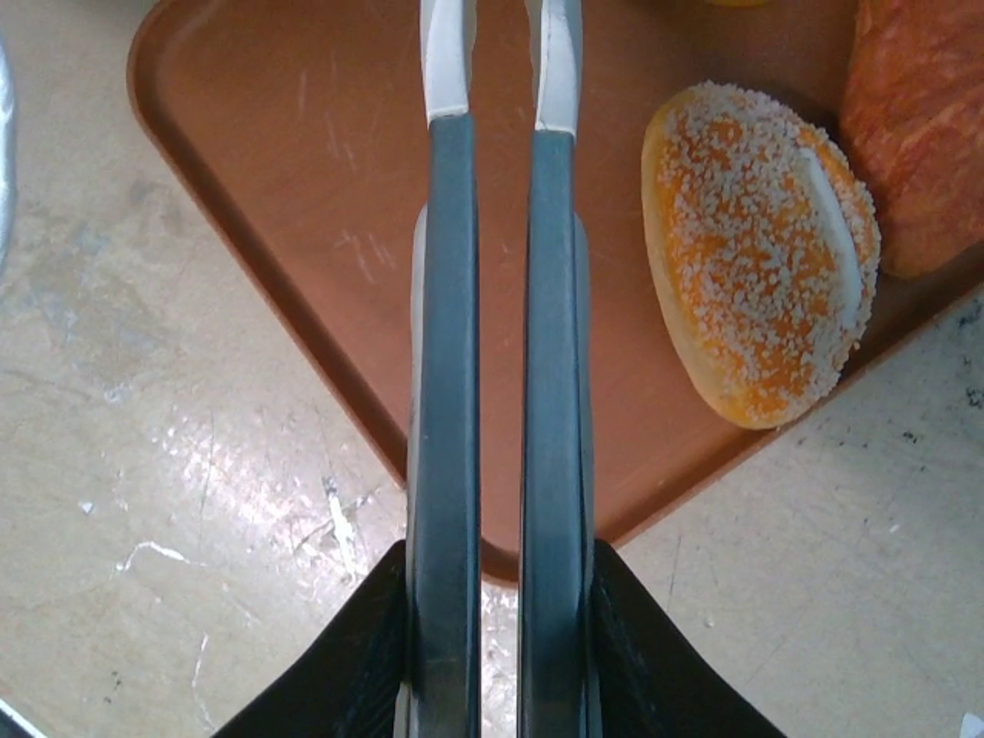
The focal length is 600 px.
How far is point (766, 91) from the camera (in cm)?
21.7
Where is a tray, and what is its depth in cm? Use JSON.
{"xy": [309, 154], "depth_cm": 23.5}
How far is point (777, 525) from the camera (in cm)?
22.1
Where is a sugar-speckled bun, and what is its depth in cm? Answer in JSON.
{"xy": [761, 254], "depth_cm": 16.8}
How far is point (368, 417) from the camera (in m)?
0.23
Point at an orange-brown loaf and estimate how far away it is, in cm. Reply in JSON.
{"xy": [923, 129], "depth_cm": 17.8}
